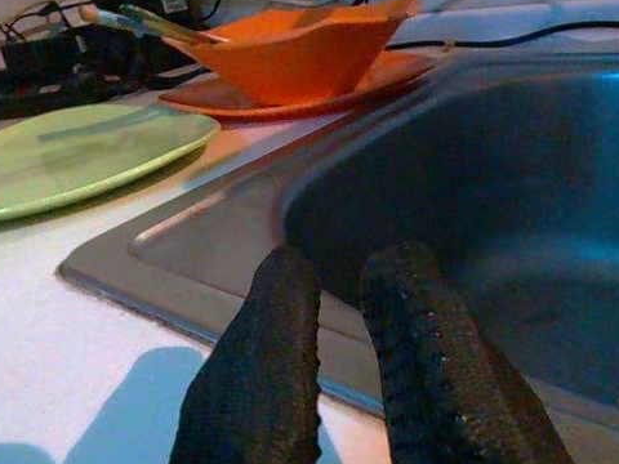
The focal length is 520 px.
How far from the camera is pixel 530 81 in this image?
0.401 metres

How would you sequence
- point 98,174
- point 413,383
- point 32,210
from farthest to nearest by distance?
1. point 98,174
2. point 32,210
3. point 413,383

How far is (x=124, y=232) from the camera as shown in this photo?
0.733ft

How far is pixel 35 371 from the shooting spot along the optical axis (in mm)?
154

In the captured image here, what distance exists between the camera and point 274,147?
31.4 cm

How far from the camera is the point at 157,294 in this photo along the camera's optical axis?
174 millimetres

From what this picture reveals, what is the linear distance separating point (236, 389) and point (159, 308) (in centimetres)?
11.1

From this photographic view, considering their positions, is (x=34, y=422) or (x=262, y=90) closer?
(x=34, y=422)

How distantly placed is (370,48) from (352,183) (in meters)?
0.119

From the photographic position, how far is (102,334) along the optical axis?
16.4 centimetres

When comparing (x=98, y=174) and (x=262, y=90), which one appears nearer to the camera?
(x=98, y=174)

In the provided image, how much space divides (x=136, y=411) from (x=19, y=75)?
0.571 metres

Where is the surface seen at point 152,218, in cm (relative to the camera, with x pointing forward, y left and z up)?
(23.2, 7.0, 0.6)

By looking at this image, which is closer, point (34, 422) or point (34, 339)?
point (34, 422)

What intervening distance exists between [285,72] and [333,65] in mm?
34

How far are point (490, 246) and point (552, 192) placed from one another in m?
0.067

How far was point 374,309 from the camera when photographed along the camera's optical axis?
9.3 centimetres

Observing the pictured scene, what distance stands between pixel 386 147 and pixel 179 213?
0.149 meters

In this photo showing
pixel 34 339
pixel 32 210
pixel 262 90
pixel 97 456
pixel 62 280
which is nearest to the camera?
pixel 97 456

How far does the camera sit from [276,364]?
6.6 centimetres

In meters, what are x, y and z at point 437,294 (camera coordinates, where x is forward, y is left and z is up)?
(0.078, -0.019, -0.009)

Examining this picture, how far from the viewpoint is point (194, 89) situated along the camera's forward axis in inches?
18.86

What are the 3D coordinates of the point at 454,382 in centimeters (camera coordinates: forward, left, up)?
(6.4, -1.8, -1.8)
